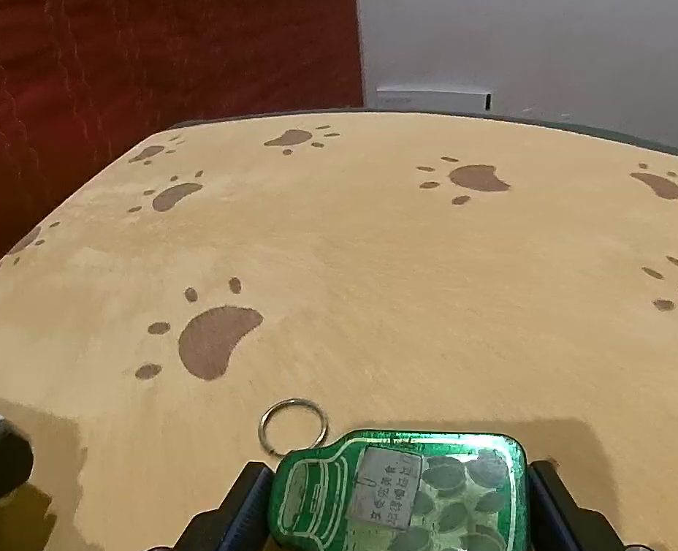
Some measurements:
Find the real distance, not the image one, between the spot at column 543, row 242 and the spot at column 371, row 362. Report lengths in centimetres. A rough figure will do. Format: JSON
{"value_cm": 12}
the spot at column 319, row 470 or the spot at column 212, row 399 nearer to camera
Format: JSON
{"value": "spot at column 319, row 470"}
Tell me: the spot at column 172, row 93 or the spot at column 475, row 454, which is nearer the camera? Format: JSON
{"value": "spot at column 475, row 454"}
